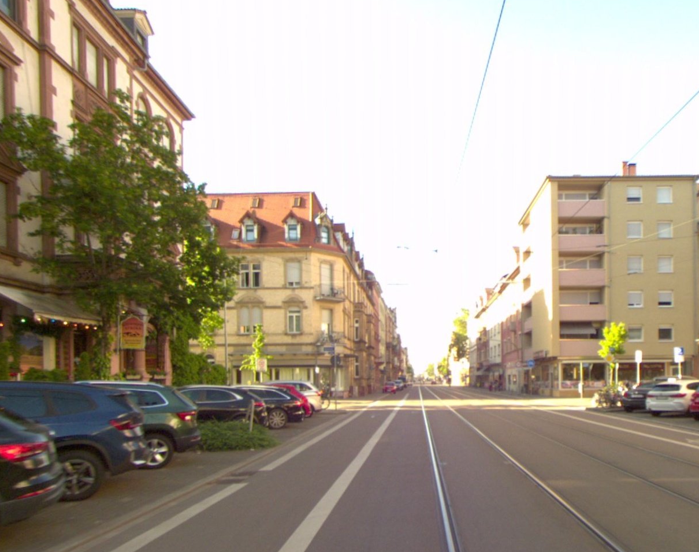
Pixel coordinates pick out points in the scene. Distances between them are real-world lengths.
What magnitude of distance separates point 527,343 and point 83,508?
4945 centimetres

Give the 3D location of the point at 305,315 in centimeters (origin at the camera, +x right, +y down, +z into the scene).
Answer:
(-327, 333, 4392)

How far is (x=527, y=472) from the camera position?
27.5 ft

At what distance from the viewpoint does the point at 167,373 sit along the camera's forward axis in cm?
2257

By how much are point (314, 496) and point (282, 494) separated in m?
0.65

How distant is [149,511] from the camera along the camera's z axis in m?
7.13

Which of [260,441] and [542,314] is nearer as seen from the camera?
[260,441]

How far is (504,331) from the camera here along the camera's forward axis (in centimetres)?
6956

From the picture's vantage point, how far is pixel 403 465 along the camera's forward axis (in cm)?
972

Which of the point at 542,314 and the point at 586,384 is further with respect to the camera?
the point at 542,314

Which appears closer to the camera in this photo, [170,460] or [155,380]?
[170,460]

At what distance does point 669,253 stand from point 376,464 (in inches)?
1553

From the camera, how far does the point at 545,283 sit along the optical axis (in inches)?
1701

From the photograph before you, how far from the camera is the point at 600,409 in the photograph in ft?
79.3

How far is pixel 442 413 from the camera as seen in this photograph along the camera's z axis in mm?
23945

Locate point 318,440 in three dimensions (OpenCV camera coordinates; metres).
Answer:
(-0.88, 4.80, 15.03)

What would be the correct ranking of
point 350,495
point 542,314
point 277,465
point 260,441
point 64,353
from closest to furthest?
point 350,495, point 277,465, point 260,441, point 64,353, point 542,314

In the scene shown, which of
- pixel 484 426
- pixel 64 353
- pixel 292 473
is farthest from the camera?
pixel 64 353

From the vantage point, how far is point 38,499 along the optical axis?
5.19 metres

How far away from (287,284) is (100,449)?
37.2 metres

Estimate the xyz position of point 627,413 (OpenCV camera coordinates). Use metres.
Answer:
(12.72, 6.09, 21.84)

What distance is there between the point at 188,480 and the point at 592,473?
7.11 metres

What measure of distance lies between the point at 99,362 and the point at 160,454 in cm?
911
